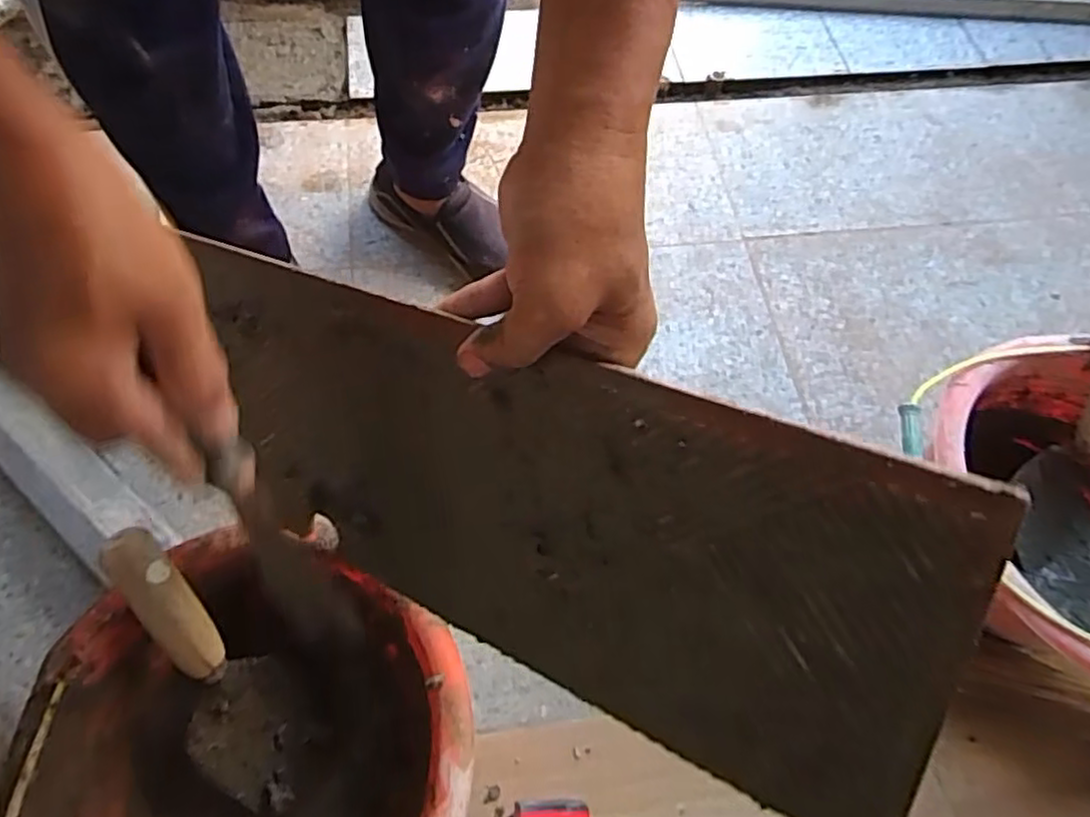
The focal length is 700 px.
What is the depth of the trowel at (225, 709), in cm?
50.1
